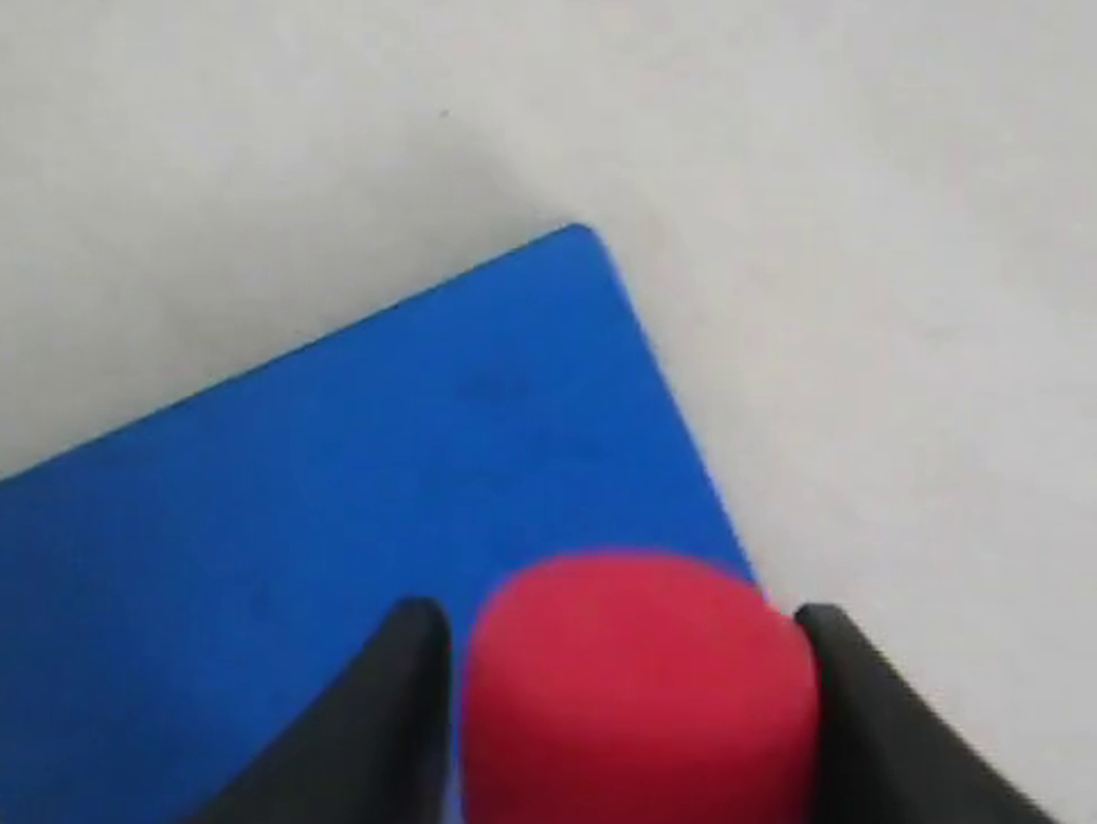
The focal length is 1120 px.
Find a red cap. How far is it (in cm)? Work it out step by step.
Location: (642, 695)
Endpoints: (463, 733), (812, 762)
Size in pixels = √((812 - 463)² + (762 - 733)²) = 350 px
Actual size ≈ 3.0 cm
Depth = focal length × actual size / size in pixels = 1120 × 3.0 / 350 = 9.6 cm
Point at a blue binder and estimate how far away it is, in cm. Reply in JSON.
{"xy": [130, 608], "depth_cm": 18.7}
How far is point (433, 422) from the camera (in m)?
0.195
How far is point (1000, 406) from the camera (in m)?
0.215
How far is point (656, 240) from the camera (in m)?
0.214
